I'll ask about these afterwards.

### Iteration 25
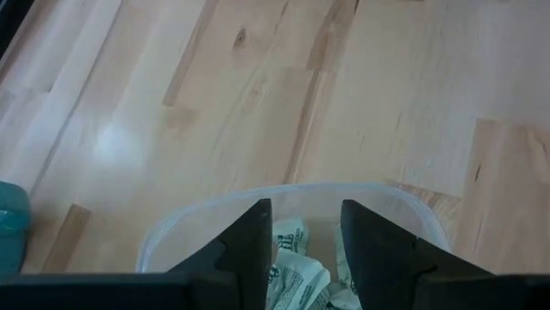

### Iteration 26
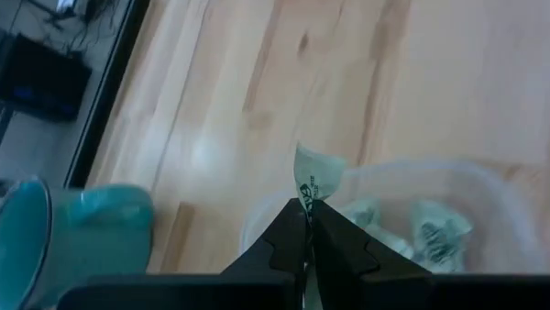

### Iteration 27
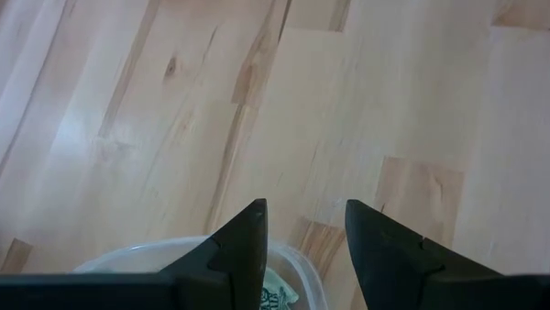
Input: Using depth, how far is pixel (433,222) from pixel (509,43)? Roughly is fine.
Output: 115 millimetres
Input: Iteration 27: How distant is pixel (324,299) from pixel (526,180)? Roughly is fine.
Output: 126 millimetres
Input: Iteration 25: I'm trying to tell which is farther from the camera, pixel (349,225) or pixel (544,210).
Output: pixel (544,210)
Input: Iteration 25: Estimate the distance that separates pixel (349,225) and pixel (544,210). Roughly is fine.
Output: 124 millimetres
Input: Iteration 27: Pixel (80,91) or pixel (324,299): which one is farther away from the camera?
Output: pixel (80,91)
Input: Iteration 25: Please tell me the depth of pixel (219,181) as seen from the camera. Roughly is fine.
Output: 203 millimetres
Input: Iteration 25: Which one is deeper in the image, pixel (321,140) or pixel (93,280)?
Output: pixel (321,140)
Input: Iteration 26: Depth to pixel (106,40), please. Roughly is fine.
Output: 2270 millimetres
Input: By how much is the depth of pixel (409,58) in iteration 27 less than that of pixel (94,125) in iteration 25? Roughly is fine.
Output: 67 millimetres
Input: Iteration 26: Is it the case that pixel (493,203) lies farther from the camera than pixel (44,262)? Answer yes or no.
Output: no
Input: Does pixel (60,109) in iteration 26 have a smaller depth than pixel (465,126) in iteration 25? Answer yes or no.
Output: no
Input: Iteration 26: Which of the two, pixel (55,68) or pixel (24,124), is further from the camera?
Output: pixel (24,124)
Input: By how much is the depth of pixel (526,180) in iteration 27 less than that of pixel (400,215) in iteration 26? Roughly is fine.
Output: 31 millimetres
